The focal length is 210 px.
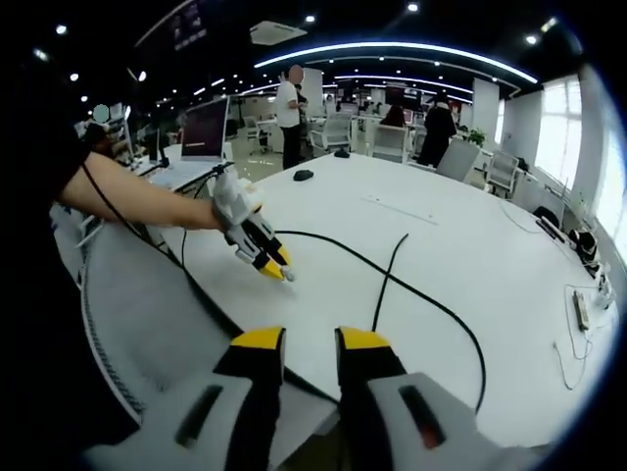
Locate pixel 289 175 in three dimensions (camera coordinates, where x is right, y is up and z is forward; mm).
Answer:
(-110, 293, 937)

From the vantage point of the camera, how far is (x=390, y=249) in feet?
1.589

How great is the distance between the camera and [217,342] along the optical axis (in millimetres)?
296

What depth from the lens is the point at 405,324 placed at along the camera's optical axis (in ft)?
1.042

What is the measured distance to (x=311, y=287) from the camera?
401 millimetres

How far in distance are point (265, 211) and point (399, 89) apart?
10.816 ft

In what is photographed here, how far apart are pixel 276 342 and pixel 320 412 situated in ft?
0.683

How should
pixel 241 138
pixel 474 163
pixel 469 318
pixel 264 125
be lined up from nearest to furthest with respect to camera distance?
pixel 469 318, pixel 474 163, pixel 264 125, pixel 241 138

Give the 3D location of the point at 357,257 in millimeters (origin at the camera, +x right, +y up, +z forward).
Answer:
(101, -46, 466)

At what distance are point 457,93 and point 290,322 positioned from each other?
6.742 meters

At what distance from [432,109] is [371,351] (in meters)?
2.889

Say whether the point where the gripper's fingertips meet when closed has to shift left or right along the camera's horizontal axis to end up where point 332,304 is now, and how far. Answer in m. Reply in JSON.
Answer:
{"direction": "right", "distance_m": 0.032}

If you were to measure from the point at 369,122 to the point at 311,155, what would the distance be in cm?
253.0

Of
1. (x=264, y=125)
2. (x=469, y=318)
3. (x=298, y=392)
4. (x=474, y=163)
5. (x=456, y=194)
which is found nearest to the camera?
(x=298, y=392)

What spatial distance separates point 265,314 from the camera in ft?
1.144

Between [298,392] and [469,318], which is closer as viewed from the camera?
[298,392]

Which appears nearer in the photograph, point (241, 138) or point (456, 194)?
point (456, 194)

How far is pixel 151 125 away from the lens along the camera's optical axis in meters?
3.847

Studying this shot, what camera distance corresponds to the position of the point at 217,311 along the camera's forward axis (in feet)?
1.165

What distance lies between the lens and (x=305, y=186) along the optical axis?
809 millimetres

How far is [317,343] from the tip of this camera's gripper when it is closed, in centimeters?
20.7

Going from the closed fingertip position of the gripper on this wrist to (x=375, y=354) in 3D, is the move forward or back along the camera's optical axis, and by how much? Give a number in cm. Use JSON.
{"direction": "back", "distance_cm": 4.9}

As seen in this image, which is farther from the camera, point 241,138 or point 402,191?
point 241,138

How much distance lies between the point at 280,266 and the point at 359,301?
0.529 ft

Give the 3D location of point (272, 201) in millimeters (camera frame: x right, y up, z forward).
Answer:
(-141, 126, 710)

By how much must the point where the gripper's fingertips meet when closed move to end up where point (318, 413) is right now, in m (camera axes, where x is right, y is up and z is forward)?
(0.004, -0.164, 0.068)

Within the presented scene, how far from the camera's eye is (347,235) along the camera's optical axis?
53.7 centimetres
